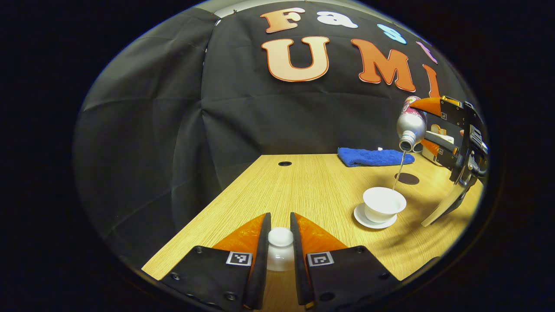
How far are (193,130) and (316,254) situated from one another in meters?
0.62

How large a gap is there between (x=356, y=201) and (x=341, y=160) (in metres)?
0.31

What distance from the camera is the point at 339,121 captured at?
1.838ft

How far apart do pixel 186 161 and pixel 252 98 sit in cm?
42.2

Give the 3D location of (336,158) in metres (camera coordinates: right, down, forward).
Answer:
(0.256, -0.004, 0.577)

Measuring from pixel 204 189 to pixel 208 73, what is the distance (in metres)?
0.64

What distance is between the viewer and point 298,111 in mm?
571

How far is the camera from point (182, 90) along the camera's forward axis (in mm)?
396

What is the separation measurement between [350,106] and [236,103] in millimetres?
517

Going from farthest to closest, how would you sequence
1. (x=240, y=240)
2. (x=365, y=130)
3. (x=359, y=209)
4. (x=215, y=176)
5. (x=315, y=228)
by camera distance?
(x=215, y=176) > (x=365, y=130) > (x=359, y=209) > (x=315, y=228) > (x=240, y=240)

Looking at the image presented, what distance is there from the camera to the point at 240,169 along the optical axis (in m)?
0.69

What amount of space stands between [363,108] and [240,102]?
56.4cm

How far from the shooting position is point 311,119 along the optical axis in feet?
1.90

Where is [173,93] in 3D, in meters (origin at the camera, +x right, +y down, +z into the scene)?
(-0.402, -0.285, 0.355)

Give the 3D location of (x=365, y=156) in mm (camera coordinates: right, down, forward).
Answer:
(357, -14, 490)

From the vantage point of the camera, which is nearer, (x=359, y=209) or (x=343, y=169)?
(x=359, y=209)

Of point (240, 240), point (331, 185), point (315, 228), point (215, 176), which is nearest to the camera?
point (240, 240)

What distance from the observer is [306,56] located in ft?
1.48

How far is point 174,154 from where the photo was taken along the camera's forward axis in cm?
41.4

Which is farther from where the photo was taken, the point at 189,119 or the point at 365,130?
the point at 365,130

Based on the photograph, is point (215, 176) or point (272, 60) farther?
point (215, 176)

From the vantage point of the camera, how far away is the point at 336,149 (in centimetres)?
62.0

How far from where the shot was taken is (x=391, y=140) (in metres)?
0.54
